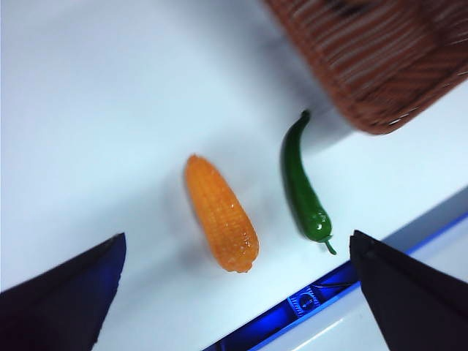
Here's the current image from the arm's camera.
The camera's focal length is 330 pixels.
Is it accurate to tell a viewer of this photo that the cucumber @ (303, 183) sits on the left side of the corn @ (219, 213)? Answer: No.
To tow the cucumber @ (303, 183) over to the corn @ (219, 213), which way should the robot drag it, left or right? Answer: Left.
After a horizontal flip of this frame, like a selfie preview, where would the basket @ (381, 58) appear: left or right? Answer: Left.
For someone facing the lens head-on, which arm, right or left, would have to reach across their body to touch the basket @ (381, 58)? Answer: Right.
